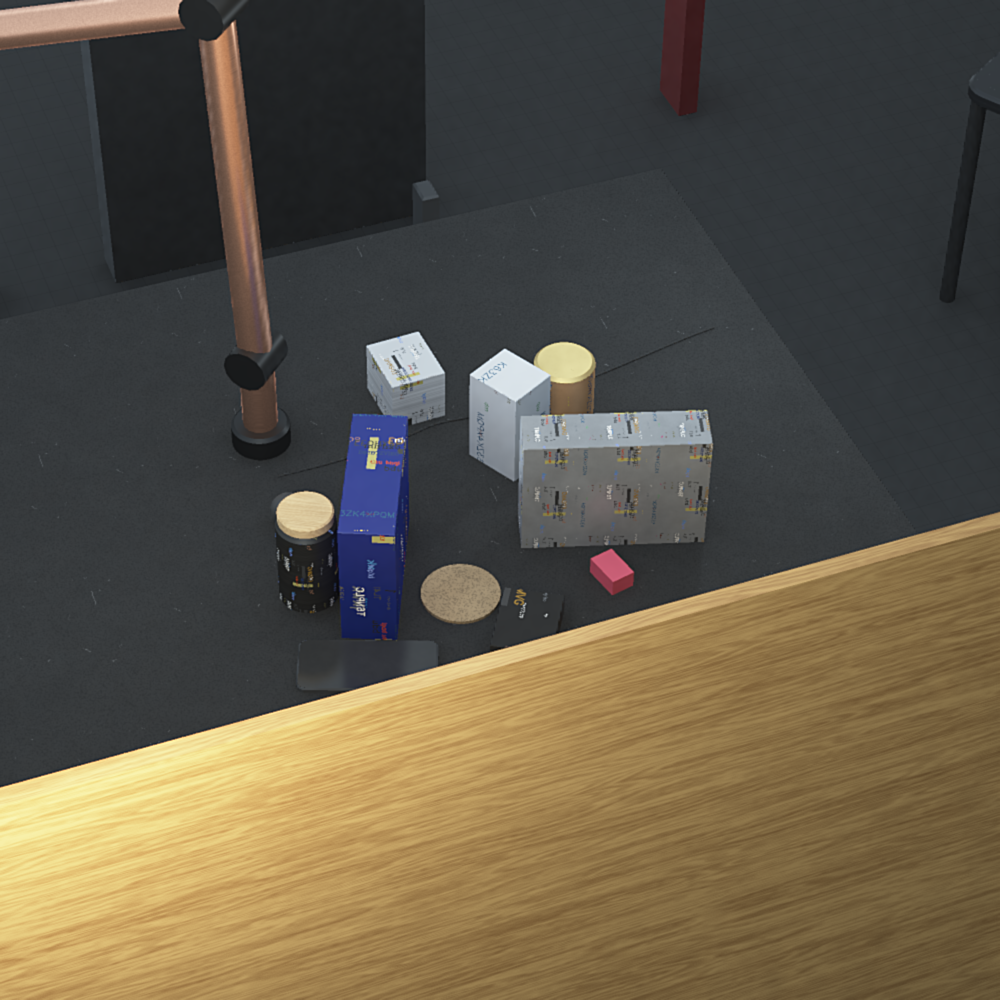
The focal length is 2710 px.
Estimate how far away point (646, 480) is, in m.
3.13
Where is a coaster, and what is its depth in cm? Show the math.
Location: (460, 594)
Opposite edges: (421, 594), (499, 594)
Size in pixels = 499 − 421 = 78 px
Actual size ≈ 9.0 cm
Distance from the camera = focal length × actual size / size in pixels = 2710 × 9.0 / 78 = 312.7 cm
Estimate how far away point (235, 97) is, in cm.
295.6
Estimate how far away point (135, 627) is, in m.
3.10
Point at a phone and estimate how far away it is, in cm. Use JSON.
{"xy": [359, 663], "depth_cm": 305.0}
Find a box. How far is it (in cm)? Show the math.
Location: (406, 378)
Opposite edges: (394, 338), (417, 422)
Size in pixels = √((417 − 394)² + (422 − 338)²) = 87 px
Actual size ≈ 10.8 cm
Distance from the camera = focal length × actual size / size in pixels = 2710 × 10.8 / 87 = 336.4 cm
